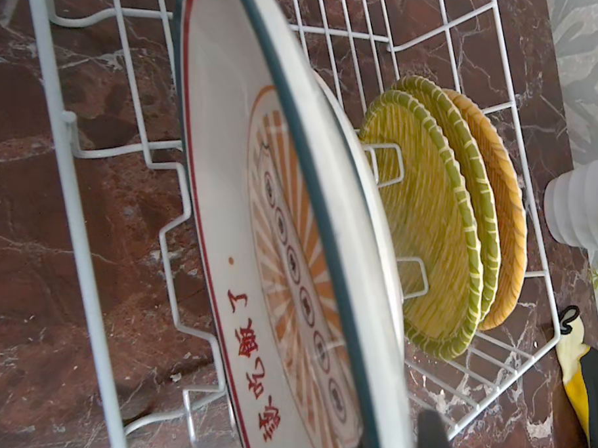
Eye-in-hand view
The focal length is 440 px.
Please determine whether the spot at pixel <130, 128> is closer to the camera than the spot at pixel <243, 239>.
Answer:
no
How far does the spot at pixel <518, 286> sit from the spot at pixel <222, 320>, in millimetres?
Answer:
173 mm
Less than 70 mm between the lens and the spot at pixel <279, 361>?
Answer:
no
